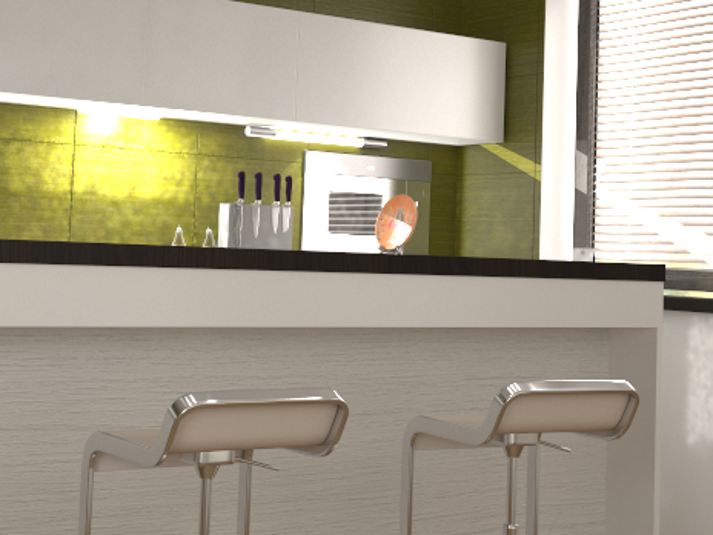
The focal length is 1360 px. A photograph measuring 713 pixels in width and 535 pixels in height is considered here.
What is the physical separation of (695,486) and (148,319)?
250 centimetres

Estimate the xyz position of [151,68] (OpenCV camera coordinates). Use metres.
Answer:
(-0.74, -0.72, 4.88)

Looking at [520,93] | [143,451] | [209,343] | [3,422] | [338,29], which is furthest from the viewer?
[520,93]

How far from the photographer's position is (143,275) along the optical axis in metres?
3.26

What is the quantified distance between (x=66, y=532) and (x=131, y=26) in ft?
6.82

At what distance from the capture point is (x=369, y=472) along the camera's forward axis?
12.8 feet

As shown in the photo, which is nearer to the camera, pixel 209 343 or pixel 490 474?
pixel 209 343

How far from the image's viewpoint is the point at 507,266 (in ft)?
12.8

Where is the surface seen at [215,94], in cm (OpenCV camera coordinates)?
(-52, -64, 503)

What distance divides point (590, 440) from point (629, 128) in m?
1.62

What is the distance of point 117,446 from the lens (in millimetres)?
2809

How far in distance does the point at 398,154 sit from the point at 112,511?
2820mm

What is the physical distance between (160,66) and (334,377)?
162cm

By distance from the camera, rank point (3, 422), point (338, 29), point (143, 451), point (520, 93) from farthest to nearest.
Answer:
point (520, 93)
point (338, 29)
point (3, 422)
point (143, 451)

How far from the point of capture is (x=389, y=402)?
3940mm

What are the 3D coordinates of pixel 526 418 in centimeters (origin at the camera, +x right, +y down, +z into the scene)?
(39, 35, 319)

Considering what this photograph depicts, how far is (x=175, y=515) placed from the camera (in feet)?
11.7

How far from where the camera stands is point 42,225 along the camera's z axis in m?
5.01

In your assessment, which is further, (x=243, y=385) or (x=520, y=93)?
(x=520, y=93)

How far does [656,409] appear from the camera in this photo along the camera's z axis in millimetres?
4266

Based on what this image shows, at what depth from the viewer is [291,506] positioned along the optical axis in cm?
376

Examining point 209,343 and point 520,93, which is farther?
point 520,93

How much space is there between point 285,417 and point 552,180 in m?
3.15
